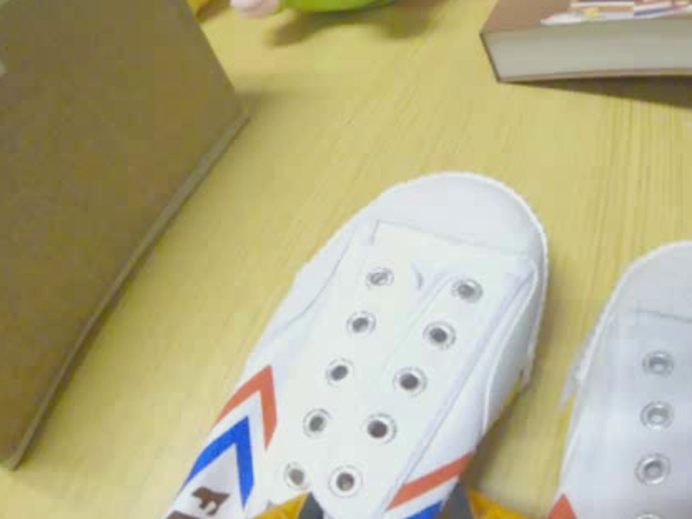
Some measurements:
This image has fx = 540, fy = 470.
[INFO] 3D distance between pixel (x=60, y=125) and pixel (x=115, y=443) (metres): 0.16
[INFO] pixel (x=82, y=351) z distance from camera (metres): 0.26
[INFO] real distance pixel (x=607, y=75) to pixel (x=303, y=102) (metres): 0.18
[INFO] distance pixel (x=514, y=288) to pixel (x=82, y=351) (metres): 0.22
[INFO] estimated depth of pixel (x=115, y=443) (metres): 0.22
[INFO] proximity winner pixel (x=516, y=128) vs pixel (x=514, y=288): pixel (x=514, y=288)
[INFO] measured depth of pixel (x=60, y=125) (metres): 0.21
[INFO] pixel (x=607, y=75) or pixel (x=303, y=102) farther away: pixel (x=303, y=102)
